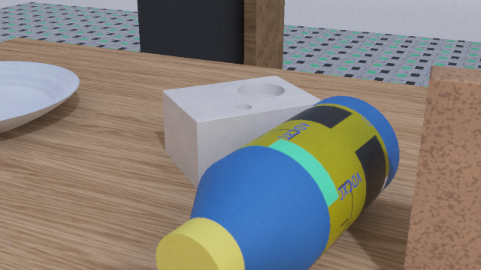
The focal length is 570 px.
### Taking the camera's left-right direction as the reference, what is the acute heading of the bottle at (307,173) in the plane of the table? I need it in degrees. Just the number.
56

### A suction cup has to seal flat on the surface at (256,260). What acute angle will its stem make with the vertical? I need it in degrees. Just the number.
90

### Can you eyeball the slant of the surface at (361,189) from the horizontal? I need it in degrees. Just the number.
81

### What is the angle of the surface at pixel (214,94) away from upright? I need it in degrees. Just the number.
90

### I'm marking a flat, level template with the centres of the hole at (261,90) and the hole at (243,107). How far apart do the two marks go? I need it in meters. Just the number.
0.033

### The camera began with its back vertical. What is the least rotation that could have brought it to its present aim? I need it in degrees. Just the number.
22

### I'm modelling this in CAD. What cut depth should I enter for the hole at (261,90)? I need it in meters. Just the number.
0.007

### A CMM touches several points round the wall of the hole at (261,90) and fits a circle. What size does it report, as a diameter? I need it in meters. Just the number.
0.030

